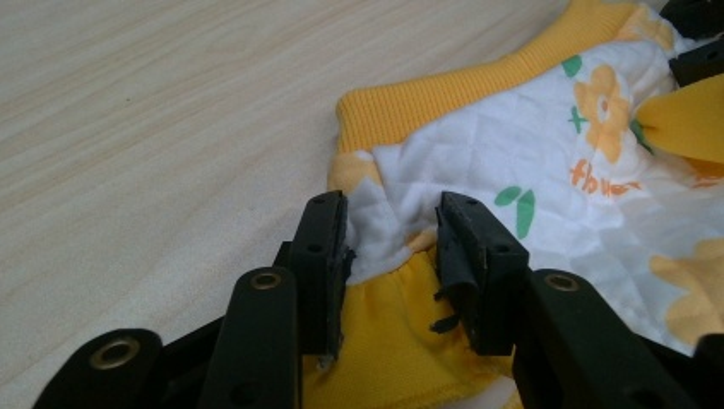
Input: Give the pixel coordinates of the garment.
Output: (553, 171)
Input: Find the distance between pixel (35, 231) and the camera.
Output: 10.8 cm
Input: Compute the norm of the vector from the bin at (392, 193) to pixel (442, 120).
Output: Bin not visible
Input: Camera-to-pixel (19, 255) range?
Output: 10.5 cm
